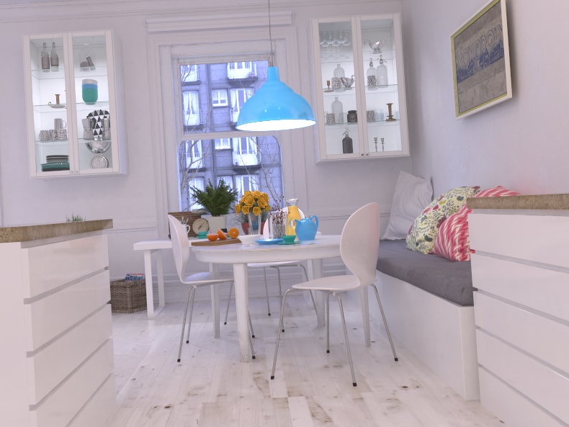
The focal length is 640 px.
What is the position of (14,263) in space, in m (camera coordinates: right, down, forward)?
(-0.79, 0.15, 1.85)

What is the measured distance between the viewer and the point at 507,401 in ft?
7.85

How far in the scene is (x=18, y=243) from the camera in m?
1.85

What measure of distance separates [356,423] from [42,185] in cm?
452

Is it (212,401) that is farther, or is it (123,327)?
(123,327)

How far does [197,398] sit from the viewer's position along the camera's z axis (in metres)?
2.94

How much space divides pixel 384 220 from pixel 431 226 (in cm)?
200

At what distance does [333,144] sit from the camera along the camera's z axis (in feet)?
19.0

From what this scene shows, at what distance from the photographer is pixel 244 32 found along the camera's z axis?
612cm

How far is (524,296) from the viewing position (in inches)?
85.4

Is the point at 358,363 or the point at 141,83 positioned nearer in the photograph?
the point at 358,363

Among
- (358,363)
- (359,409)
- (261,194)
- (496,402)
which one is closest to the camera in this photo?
(496,402)

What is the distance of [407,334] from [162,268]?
9.10 ft

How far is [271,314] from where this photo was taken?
16.7 feet

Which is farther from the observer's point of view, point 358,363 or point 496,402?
point 358,363

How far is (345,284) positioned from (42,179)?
3727mm

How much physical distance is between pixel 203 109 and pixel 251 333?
2.79m

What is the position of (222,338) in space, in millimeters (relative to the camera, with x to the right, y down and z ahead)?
(-411, 827, 4264)

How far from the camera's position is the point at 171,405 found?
2.85 metres

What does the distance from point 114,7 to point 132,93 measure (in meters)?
0.86

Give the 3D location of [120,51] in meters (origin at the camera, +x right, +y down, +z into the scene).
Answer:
(-1.56, -1.55, 5.99)

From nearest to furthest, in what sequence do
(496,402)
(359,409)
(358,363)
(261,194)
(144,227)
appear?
(496,402) → (359,409) → (358,363) → (261,194) → (144,227)

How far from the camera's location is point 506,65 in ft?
12.2
